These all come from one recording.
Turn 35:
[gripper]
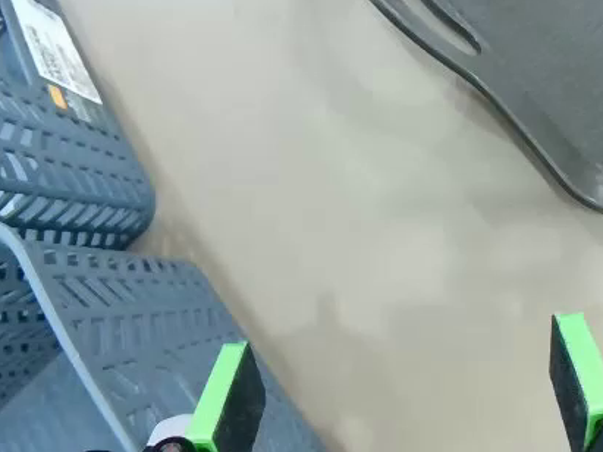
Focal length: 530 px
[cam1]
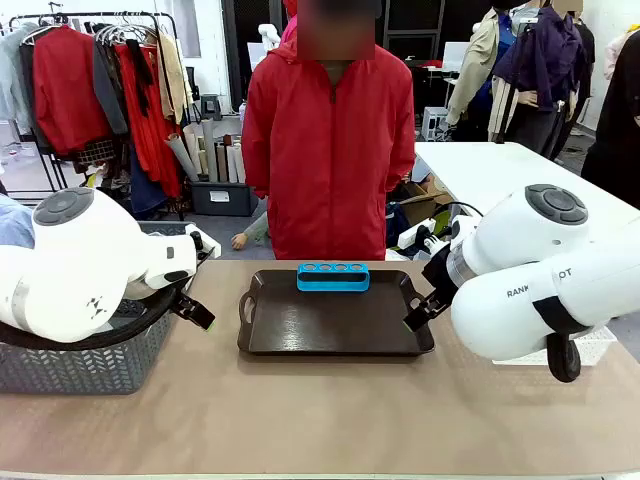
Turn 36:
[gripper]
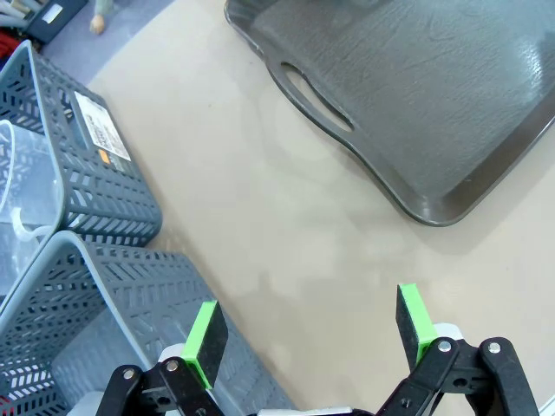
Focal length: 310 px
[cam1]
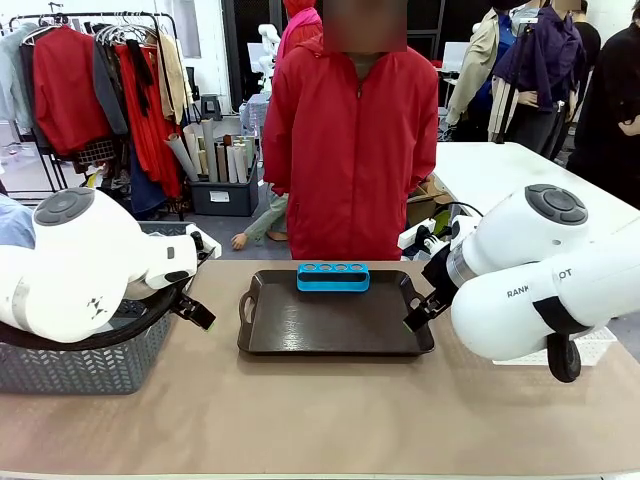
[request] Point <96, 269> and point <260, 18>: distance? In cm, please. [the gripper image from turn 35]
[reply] Roughly 16.2 centimeters.
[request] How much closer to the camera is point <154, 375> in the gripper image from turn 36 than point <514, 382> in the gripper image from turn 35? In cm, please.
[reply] 13.5 centimeters.
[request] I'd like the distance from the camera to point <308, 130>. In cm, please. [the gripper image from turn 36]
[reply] Roughly 25.7 centimeters.
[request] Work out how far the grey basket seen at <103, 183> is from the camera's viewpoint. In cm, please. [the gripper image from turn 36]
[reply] Roughly 21.0 centimeters.
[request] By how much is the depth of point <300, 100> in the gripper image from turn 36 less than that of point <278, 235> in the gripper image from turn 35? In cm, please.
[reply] 4.7 centimeters.
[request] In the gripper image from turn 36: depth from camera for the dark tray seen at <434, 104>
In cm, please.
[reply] Roughly 22.8 centimeters.
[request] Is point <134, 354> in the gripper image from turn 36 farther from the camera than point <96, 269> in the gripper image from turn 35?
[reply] Yes.
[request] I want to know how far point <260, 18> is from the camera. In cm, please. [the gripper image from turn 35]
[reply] Roughly 27.5 centimeters.
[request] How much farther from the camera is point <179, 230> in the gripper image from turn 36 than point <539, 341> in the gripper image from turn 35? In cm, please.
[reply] 5.4 centimeters.
